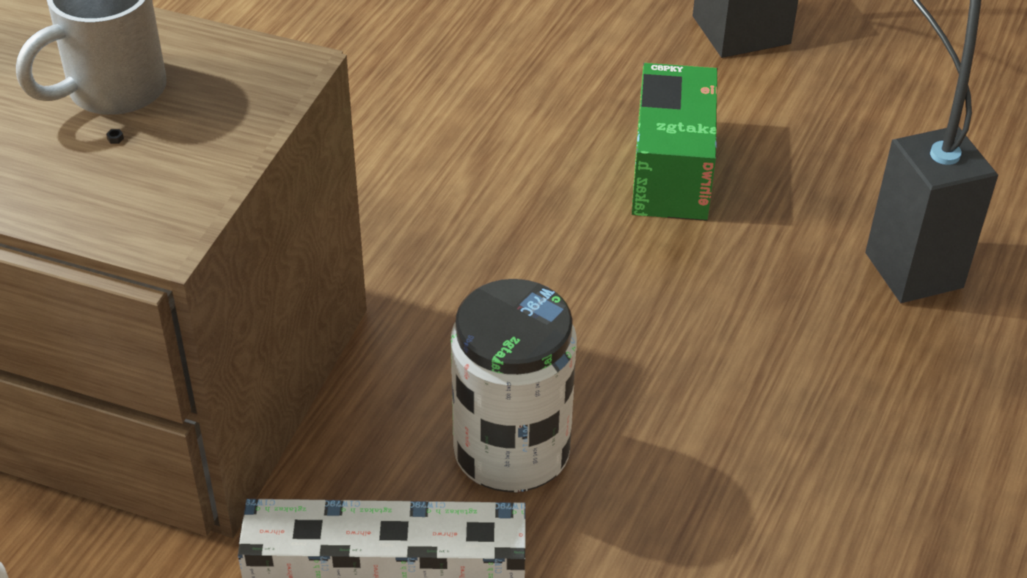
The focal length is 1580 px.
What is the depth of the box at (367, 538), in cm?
109.0
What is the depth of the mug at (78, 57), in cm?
103.5
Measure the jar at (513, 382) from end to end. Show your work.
Actual size ≈ 16.0 cm
Edges: (513, 279), (513, 491)
Size in pixels = 491 − 279 = 212 px
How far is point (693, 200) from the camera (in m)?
1.36
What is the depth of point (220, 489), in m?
1.10
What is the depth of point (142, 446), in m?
1.07
